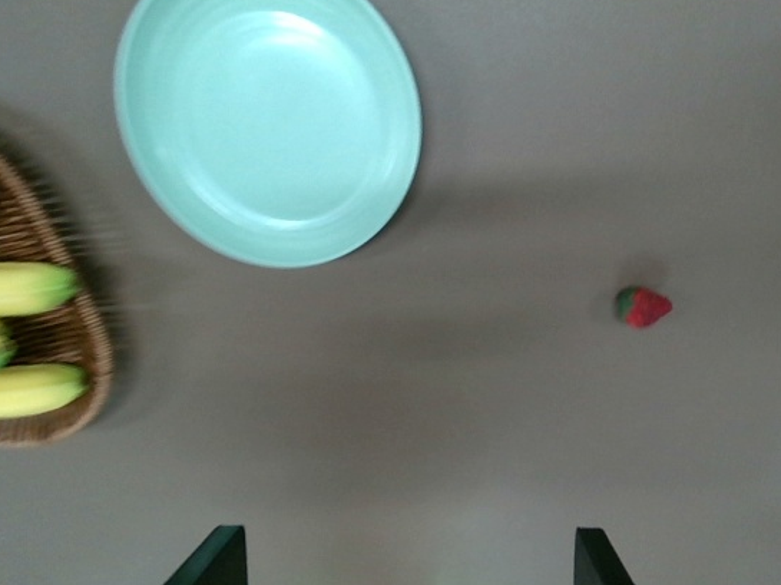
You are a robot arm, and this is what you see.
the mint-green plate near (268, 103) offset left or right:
112 millimeters to the left
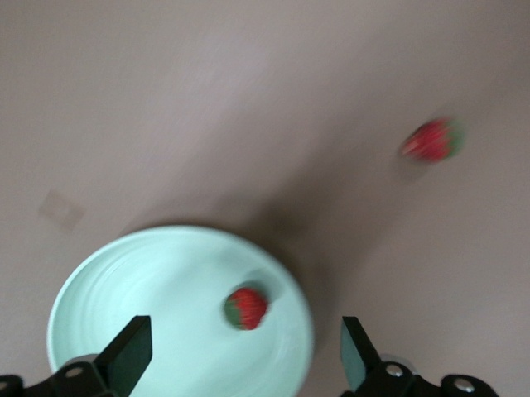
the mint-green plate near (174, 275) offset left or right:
65 millimeters to the left
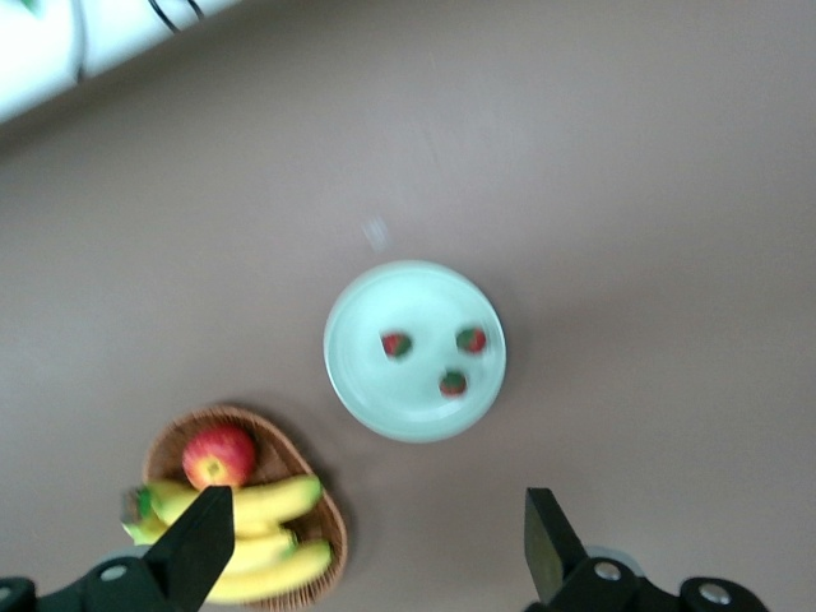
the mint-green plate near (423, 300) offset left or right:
23 millimeters to the right
